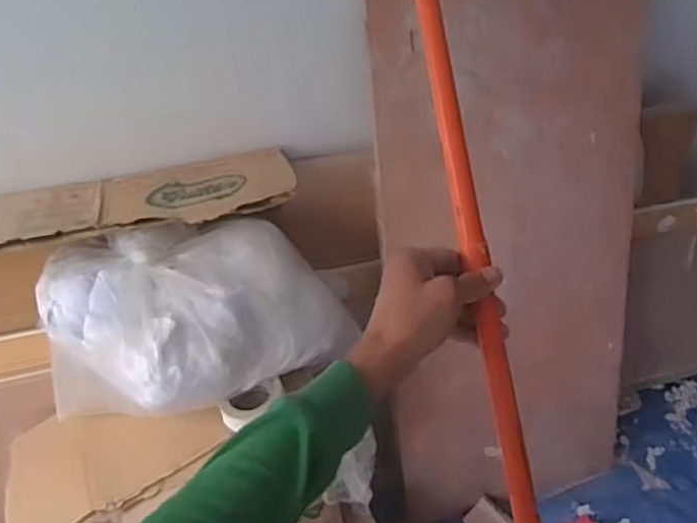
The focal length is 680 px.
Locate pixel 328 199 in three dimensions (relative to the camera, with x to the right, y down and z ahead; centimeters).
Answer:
(-4.4, -14.6, 159.9)

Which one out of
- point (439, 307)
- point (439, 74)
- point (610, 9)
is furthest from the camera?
point (610, 9)

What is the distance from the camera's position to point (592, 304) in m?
1.492

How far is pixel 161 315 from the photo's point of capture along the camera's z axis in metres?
1.087

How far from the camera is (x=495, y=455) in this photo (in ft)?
5.332

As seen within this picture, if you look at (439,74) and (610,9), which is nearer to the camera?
(439,74)

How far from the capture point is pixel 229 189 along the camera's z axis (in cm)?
118.2

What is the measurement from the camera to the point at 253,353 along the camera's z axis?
3.765 ft

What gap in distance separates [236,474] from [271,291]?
735 mm

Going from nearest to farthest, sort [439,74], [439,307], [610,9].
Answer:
[439,307] → [439,74] → [610,9]

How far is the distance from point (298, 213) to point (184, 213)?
0.516m

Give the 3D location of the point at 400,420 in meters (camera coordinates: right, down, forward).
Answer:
(0.126, 0.376, 1.602)

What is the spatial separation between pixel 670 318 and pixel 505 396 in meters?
1.488

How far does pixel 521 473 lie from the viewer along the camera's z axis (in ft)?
1.649

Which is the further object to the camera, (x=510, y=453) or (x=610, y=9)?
(x=610, y=9)

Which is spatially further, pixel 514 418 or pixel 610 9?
pixel 610 9

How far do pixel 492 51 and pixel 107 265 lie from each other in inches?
30.78

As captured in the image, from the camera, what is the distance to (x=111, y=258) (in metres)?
1.154

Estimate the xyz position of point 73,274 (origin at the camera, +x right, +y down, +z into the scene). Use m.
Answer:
(-0.455, 0.020, 1.153)

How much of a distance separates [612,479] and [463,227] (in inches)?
57.01

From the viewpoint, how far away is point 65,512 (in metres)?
1.199

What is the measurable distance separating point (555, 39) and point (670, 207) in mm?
640

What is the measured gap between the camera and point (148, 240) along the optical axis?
44.86 inches
